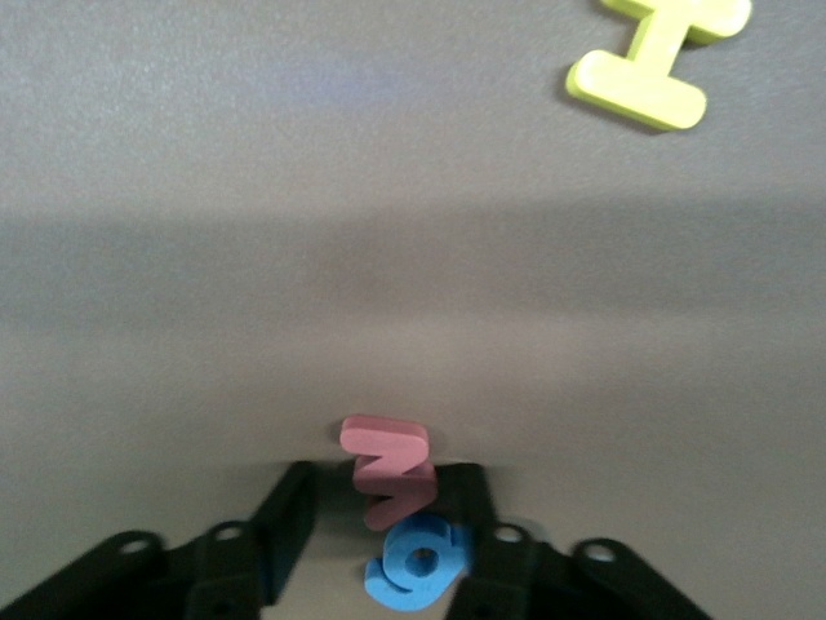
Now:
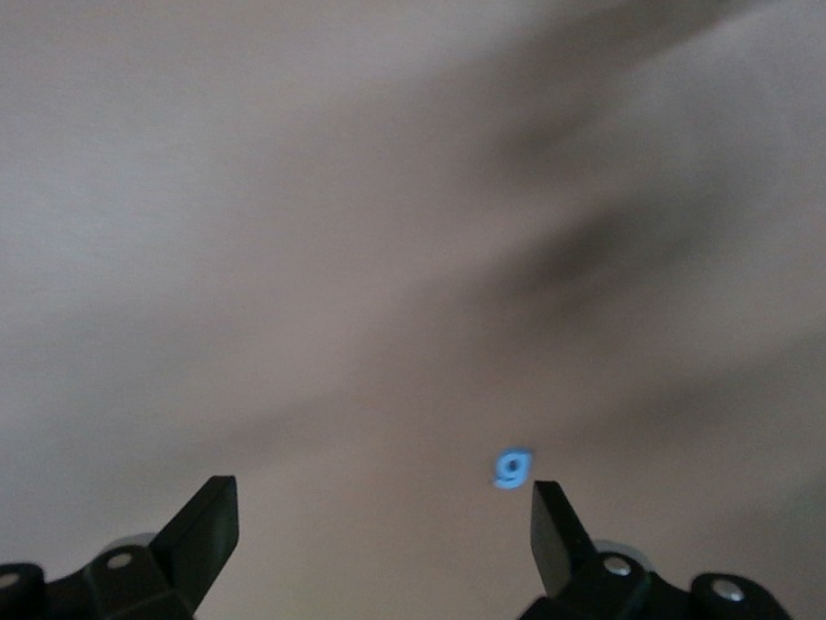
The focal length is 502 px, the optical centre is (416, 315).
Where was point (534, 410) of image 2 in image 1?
[525, 447]
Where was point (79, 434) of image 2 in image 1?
out of view
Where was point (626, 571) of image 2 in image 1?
on the gripper
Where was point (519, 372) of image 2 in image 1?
[522, 335]
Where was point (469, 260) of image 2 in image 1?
out of view
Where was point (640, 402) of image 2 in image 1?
[782, 519]
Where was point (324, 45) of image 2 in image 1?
out of view
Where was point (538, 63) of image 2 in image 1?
out of view
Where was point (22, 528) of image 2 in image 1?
out of view
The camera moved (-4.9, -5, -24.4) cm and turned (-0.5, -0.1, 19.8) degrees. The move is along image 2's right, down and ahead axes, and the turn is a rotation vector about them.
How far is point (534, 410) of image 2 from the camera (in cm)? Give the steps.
Match in image 1: (525, 447)
Lens distortion: small
With the camera's turn undone = (525, 447) rotated by (0.5, 0.1, -19.8) degrees = (563, 398)
Parallax in x = 563 - 534 = 29 px
Pixels from centre = 563 - 416 = 147 px
Depth = (focal length * move right - pixels from centre * move ahead) / parallax = (502 * (-4.9) - 147 * (-24.4)) / 29 = (-2459.8 - (-3586.8)) / 29 = 1127 / 29 = 38.9 cm
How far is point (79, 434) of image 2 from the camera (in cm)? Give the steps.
Match in image 1: out of view, so can't triangulate
Depth by eye ~ 36.4 cm
